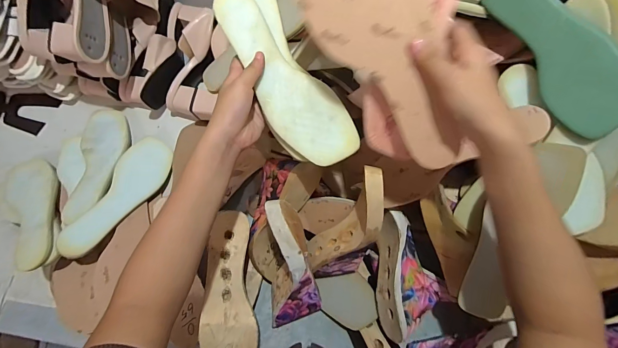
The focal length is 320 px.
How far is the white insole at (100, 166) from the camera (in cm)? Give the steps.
Edge pixels: (117, 110), (66, 225)
True size ≈ 23.1 cm
Apparent size = √((117 − 66)² + (225 − 110)²) = 126 px
Distance = focal length × true size ÷ apparent size = 320 × 23.1 ÷ 126 = 58.7 cm
